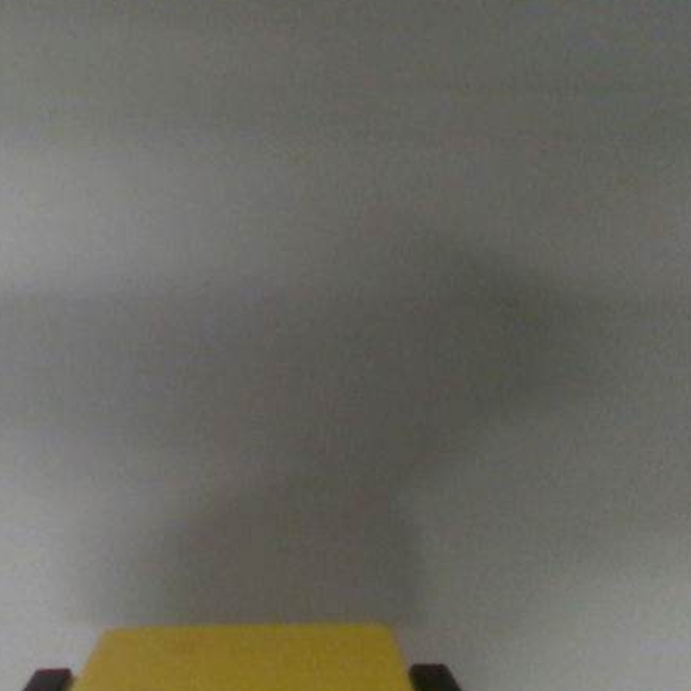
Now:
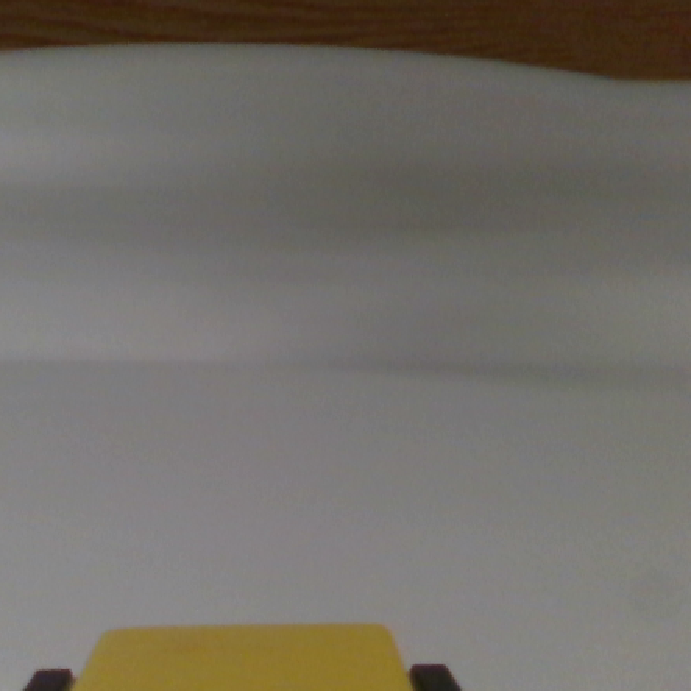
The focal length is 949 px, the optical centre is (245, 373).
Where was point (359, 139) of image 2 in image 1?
out of view
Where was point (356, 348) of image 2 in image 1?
[408, 269]
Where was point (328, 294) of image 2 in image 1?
[360, 172]
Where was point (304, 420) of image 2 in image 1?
[318, 394]
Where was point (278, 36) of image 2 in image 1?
out of view
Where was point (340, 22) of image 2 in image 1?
out of view
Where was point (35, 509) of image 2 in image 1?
out of view
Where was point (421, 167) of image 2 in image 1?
out of view
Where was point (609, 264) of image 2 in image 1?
out of view
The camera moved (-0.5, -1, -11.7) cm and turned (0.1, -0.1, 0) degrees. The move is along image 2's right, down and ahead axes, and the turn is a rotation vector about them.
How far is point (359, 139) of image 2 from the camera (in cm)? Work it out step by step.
In image 1: out of view, so can't triangulate
Depth ≈ 27.0 cm
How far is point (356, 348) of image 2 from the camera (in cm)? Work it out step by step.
In image 1: (408, 269)
Lens distortion: small
Corrected for the turn = (408, 269) rotated by (-0.1, 0.1, 0) degrees = (410, 271)
Parallax in y = 271 - 348 = -77 px
Pixels from centre = 271 - 373 = -102 px
Depth = (focal length · move down - pixels from centre · move ahead) / parallax = (949 · (-1) - (-102) · (-11.7)) / (-77) = (-949 - 1193.4) / (-77) = -2142.4 / (-77) = 27.8 cm
